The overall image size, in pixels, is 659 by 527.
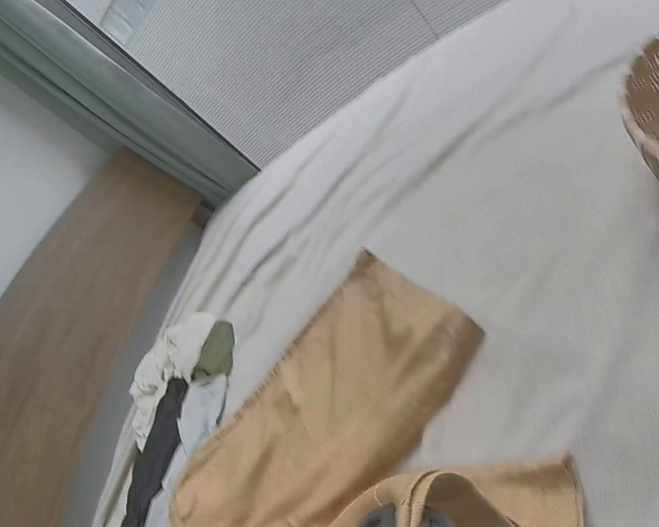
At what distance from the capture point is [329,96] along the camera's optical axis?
1262 mm

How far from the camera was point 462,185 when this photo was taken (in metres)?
0.457

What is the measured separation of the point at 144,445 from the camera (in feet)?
2.177

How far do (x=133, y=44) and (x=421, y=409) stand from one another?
156.5cm

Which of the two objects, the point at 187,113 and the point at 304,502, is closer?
the point at 304,502

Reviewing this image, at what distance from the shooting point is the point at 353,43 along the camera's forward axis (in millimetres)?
1124

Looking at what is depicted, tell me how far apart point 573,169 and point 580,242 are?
0.347 ft

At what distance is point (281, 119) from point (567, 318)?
1.311 meters

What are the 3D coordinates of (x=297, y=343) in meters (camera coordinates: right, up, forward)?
(-0.047, -0.111, 0.512)

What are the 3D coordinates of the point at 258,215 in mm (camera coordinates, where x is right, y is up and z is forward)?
(-203, 136, 1047)

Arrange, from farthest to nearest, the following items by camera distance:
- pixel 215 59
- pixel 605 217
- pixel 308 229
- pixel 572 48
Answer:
1. pixel 215 59
2. pixel 308 229
3. pixel 572 48
4. pixel 605 217

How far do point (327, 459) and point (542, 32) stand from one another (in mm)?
812

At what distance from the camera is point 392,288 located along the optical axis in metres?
0.430

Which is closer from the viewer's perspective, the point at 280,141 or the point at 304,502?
the point at 304,502

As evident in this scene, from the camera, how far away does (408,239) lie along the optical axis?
46.9 centimetres

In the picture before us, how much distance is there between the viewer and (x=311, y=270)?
0.615m

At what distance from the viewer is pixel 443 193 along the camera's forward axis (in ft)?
1.562

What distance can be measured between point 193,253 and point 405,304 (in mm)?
1201

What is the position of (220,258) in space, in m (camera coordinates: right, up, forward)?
(-0.319, 0.018, 1.065)

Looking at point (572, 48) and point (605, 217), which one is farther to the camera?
point (572, 48)

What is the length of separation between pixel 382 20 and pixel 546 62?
0.730m

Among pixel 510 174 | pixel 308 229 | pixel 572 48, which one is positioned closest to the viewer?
pixel 510 174

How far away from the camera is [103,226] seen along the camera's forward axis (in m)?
1.195
